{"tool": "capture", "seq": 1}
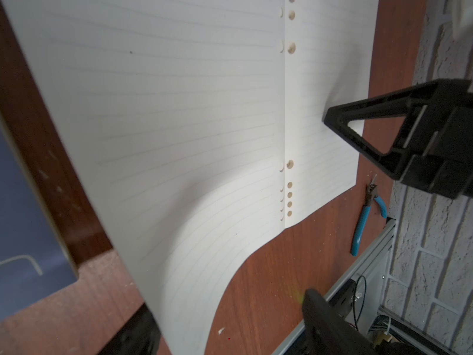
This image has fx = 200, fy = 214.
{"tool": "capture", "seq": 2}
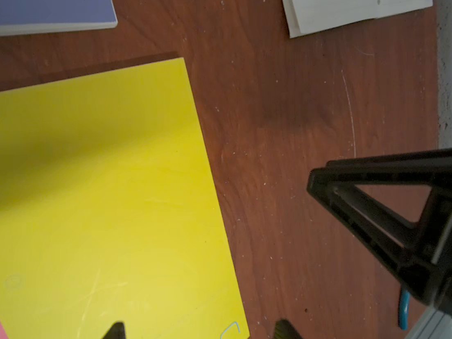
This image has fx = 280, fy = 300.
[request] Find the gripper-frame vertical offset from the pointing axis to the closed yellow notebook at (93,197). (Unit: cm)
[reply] up 0.5 cm
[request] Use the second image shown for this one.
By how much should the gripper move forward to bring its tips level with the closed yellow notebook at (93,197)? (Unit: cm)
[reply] about 7.1 cm
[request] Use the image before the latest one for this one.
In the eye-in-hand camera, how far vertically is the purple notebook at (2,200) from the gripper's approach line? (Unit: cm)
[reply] up 4.6 cm
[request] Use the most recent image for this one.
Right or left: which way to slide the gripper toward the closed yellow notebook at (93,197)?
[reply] left
